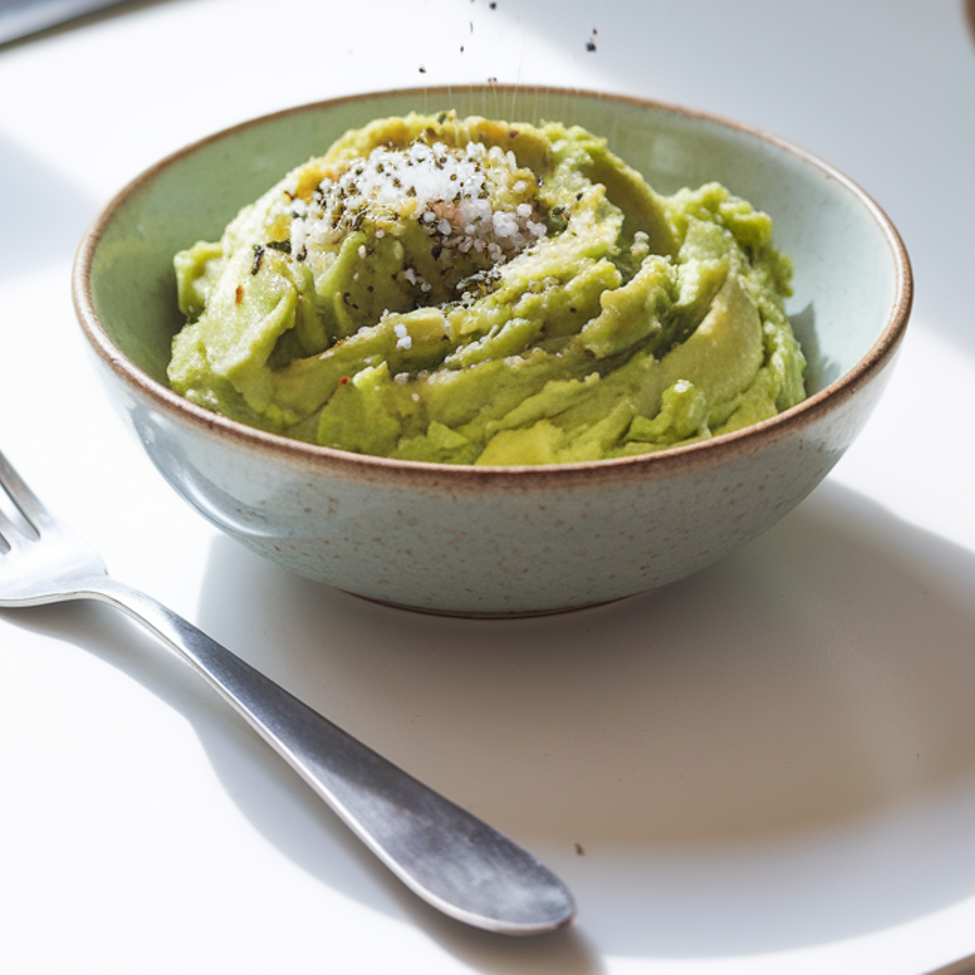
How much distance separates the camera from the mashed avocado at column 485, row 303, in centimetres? ~42 centimetres
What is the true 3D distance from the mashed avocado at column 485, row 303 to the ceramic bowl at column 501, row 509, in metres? ~0.04 metres
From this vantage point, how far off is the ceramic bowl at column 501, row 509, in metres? ~0.39 metres
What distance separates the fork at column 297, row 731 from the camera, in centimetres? ~40 centimetres
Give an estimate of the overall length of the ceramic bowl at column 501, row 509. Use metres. ~0.11 metres
